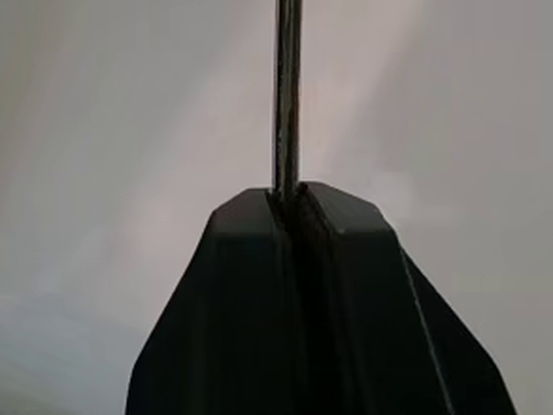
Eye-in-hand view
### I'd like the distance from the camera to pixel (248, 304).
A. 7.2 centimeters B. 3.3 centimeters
A

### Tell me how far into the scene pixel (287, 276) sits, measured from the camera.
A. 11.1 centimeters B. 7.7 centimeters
B

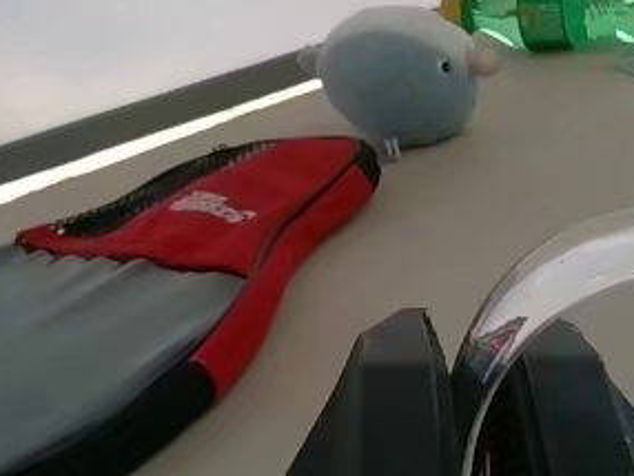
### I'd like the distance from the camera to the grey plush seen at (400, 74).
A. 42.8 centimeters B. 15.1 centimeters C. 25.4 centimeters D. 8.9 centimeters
A

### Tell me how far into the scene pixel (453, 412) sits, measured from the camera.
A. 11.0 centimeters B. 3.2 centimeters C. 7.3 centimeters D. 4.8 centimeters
C

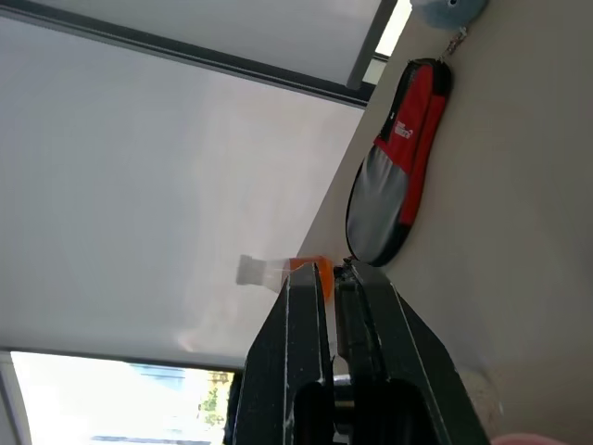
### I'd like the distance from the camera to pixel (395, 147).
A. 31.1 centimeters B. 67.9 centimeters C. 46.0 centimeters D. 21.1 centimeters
C

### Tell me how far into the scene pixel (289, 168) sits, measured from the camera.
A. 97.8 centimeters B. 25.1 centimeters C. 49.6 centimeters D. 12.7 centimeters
A

